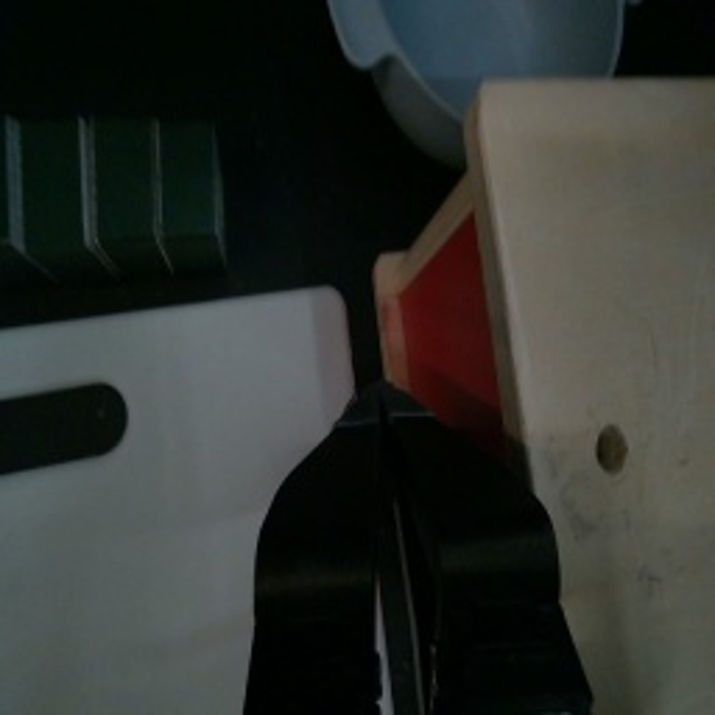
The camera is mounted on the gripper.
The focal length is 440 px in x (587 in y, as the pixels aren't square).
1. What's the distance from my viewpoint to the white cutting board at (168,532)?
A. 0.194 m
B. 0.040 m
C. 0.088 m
A
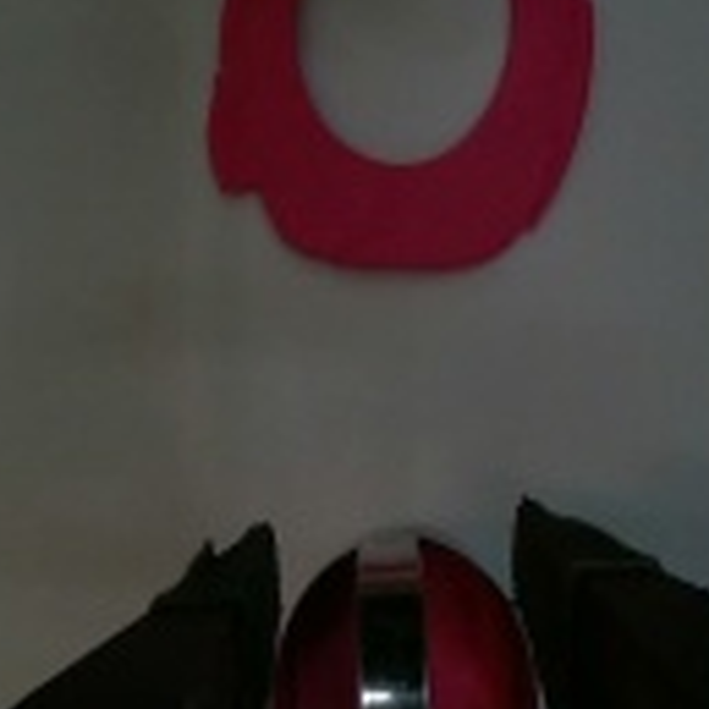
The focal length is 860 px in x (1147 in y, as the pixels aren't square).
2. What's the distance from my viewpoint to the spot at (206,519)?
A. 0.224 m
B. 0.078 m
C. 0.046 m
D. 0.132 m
A
